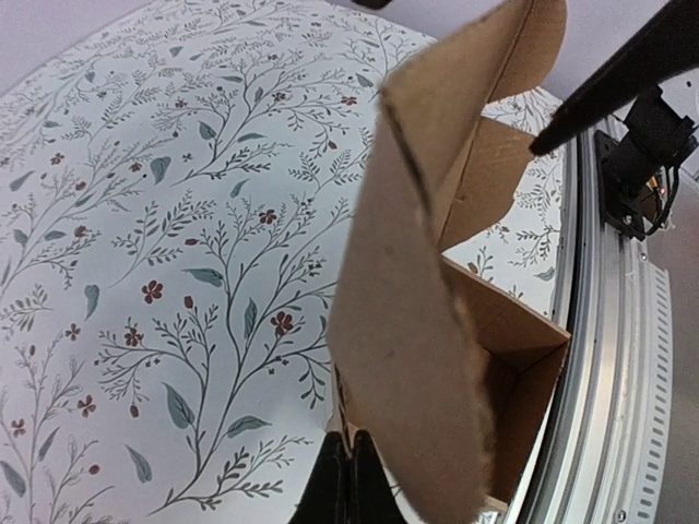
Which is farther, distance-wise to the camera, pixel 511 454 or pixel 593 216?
pixel 593 216

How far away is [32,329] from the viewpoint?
0.669 feet

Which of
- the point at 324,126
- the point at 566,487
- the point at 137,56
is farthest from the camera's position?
the point at 137,56

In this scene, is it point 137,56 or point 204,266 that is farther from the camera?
point 137,56

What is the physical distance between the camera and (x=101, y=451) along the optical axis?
0.176 m

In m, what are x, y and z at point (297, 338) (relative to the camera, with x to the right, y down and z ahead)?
(-0.032, 0.054, 0.238)

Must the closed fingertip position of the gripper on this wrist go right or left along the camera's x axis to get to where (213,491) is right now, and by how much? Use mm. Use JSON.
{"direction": "left", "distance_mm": 78}

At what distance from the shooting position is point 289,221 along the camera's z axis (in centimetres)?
28.6

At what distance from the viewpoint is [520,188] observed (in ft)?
1.155

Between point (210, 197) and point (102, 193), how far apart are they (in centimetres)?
10.2

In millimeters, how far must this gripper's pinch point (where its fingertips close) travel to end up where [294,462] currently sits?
129

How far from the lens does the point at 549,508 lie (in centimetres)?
19.4

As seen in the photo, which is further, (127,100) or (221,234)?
(127,100)

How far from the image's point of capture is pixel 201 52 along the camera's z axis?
15.90 inches

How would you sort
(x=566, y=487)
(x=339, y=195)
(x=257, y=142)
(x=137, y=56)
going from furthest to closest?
(x=137, y=56) > (x=257, y=142) > (x=339, y=195) > (x=566, y=487)

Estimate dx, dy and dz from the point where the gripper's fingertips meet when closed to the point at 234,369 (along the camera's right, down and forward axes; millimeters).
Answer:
(-71, 19, 129)

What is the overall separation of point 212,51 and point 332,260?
1.110ft

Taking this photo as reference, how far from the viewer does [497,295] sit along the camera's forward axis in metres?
0.207

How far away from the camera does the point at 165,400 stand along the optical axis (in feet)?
0.663

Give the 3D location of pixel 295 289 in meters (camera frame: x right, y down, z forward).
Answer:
(-0.035, 0.023, 0.256)

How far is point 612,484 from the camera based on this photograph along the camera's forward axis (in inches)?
7.96

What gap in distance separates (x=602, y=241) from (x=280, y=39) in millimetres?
470

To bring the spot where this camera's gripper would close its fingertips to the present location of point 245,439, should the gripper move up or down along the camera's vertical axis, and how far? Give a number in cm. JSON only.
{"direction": "down", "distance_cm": 5.7}

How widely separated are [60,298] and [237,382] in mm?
153

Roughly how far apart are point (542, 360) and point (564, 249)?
0.156 meters

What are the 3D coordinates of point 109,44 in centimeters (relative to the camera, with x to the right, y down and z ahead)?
(-34.6, -31.0, 40.7)

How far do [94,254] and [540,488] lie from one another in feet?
1.237
